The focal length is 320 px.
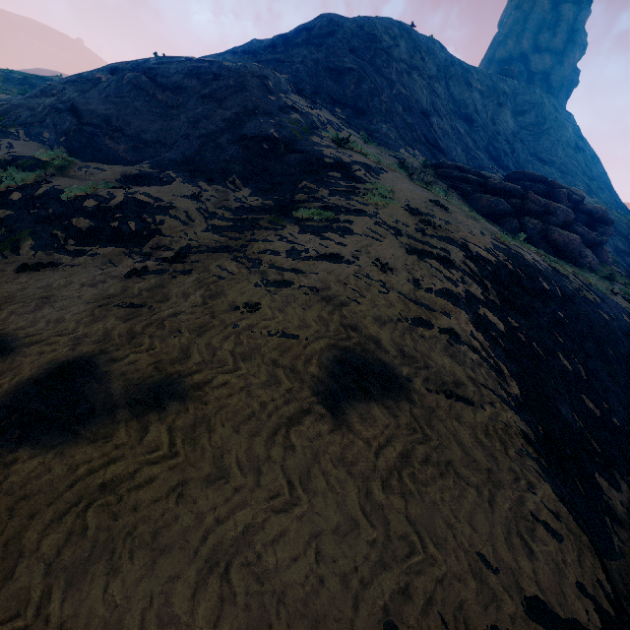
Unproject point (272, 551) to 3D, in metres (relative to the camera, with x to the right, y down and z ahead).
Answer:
(-0.38, 2.09, 2.78)

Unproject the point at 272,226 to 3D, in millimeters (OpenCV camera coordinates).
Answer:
(-1320, -2716, 9711)

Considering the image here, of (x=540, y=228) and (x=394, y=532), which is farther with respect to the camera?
(x=540, y=228)

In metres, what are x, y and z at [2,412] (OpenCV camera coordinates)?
(-3.57, 1.12, 3.60)

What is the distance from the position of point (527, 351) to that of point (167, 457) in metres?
8.02

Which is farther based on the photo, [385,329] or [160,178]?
[160,178]

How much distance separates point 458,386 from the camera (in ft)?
17.2

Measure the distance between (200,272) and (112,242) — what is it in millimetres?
3787

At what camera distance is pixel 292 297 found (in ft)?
20.9

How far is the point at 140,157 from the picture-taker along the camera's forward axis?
17.5m

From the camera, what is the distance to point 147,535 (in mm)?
2730

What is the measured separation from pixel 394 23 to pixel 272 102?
83.0 feet

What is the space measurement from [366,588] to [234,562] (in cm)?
116

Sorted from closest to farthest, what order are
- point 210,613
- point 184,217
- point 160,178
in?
point 210,613 → point 184,217 → point 160,178

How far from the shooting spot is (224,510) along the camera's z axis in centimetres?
301

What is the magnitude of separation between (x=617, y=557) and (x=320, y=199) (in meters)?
11.2

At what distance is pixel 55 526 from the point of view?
8.90ft

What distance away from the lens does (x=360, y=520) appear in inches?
124

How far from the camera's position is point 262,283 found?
6805 millimetres

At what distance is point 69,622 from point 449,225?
39.6 feet

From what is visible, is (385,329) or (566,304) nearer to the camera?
(385,329)

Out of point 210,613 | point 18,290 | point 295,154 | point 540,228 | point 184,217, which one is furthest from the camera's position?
point 540,228

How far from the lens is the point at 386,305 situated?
6.58m
